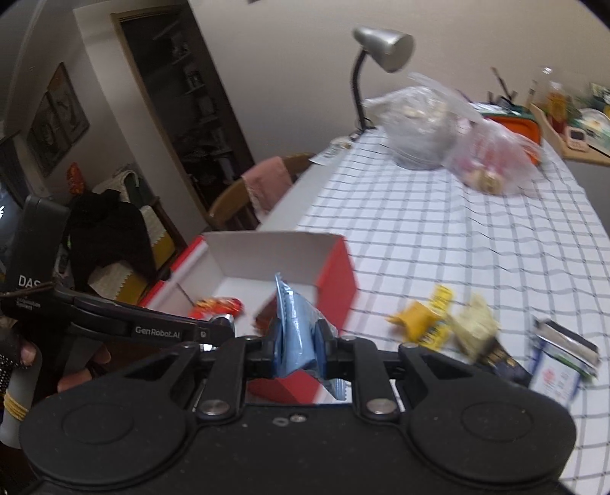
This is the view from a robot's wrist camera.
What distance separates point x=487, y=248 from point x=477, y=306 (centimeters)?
16.3 cm.
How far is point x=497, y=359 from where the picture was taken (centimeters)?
24.3 cm.
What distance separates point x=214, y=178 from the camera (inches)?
134.9 in.
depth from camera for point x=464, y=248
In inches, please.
16.5 in.
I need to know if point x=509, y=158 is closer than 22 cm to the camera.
No.
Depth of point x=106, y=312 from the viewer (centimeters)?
12.0 cm.
